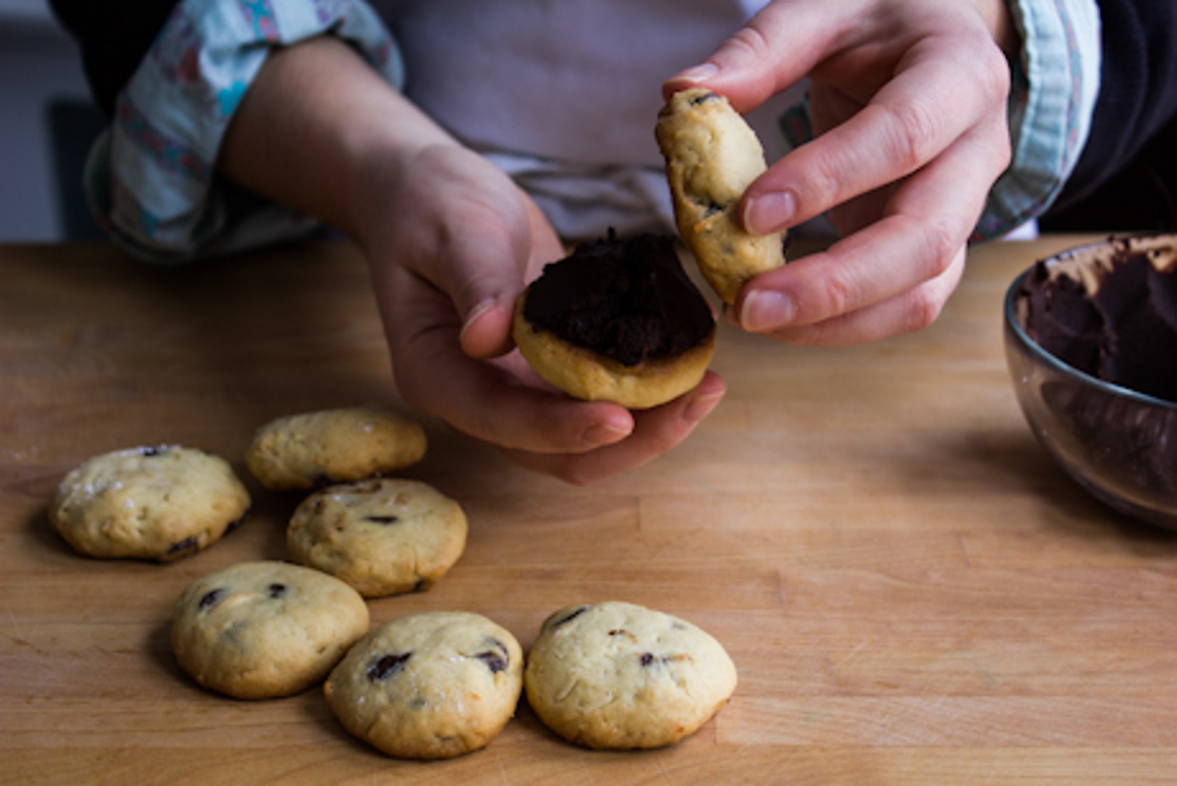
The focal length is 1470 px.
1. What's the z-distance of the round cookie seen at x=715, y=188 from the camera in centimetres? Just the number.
40.4
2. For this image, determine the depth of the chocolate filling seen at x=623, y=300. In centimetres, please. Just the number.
43.0
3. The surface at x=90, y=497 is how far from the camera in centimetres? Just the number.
47.3
